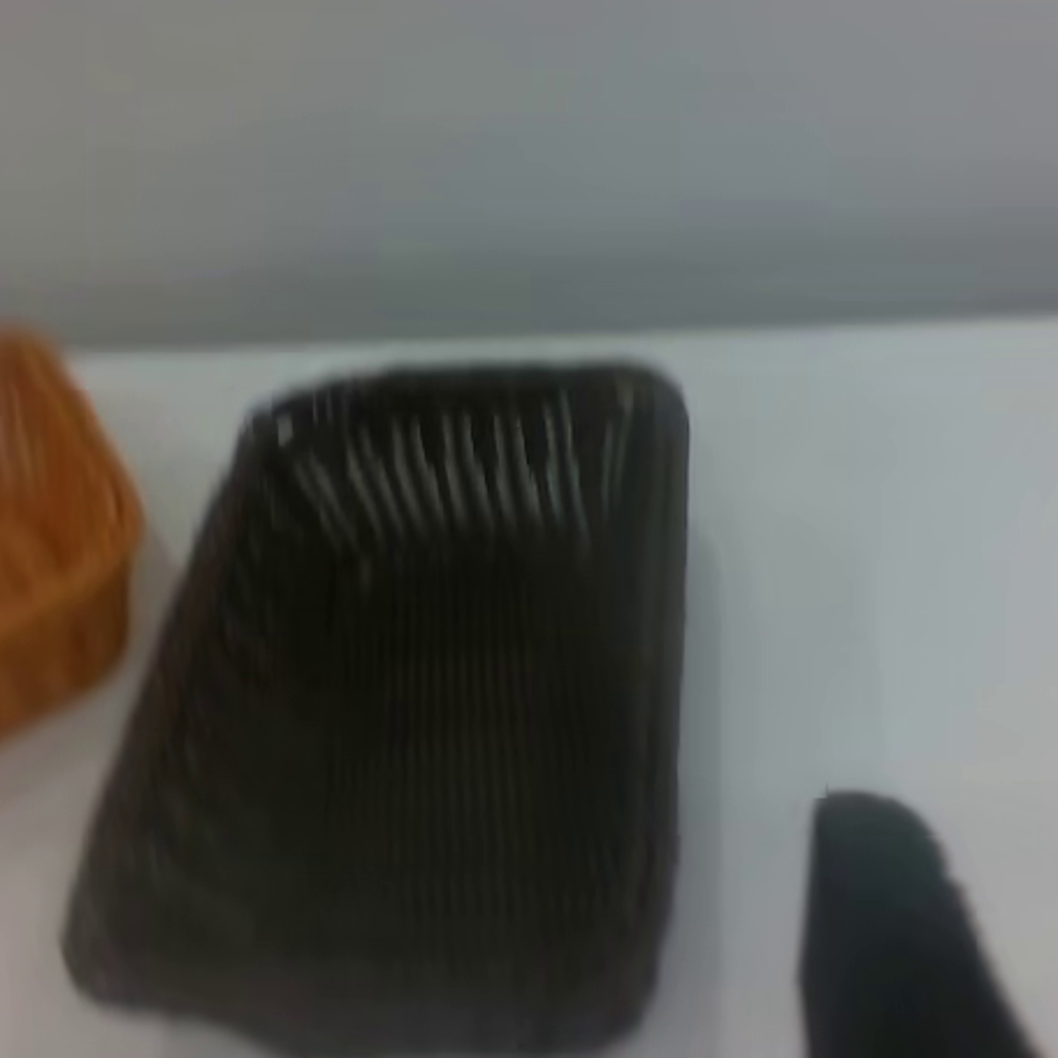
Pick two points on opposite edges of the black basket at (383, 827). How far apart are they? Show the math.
Physical span ≈ 20.0 cm
Edges: (142, 697), (675, 717)
Span in the image = √((675 − 142)² + (717 − 697)²) = 533 px
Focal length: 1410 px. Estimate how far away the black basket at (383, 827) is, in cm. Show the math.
Depth = focal length × physical span / span in the image = 1410 × 20.0 / 533 = 52.9 cm
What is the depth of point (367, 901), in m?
0.55
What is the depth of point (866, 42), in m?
0.71
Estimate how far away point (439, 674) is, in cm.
62.5
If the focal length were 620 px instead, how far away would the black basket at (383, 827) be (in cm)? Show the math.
Depth = focal length × physical span / span in the image = 620 × 20.0 / 533 = 23.3 cm
